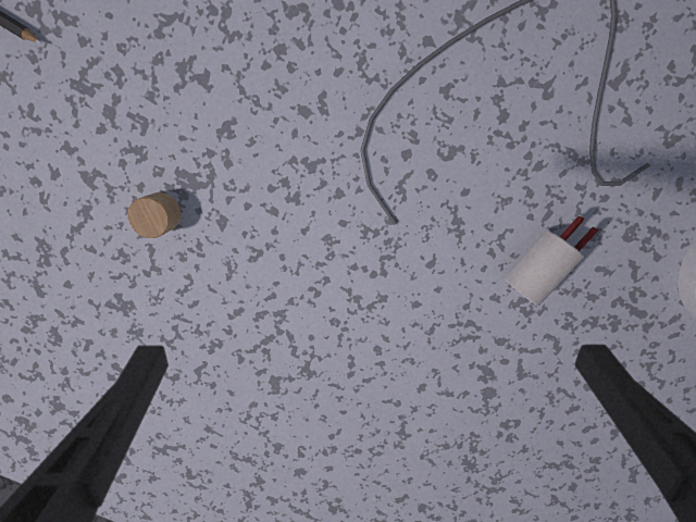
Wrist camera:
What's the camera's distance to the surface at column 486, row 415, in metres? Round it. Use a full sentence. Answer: The surface at column 486, row 415 has a depth from the camera of 0.36 m.
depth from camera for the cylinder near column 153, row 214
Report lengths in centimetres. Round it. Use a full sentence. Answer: From the viewpoint of this photo, the cylinder near column 153, row 214 is 29 cm away.
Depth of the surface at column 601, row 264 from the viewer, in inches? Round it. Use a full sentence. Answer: From the lens, the surface at column 601, row 264 is about 13 in away.
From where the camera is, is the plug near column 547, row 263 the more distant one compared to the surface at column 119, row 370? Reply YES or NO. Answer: NO
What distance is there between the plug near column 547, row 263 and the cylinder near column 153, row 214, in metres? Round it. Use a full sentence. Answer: The straight-line distance between the plug near column 547, row 263 and the cylinder near column 153, row 214 is 0.26 m.
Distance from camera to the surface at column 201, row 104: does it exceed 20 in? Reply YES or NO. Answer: NO
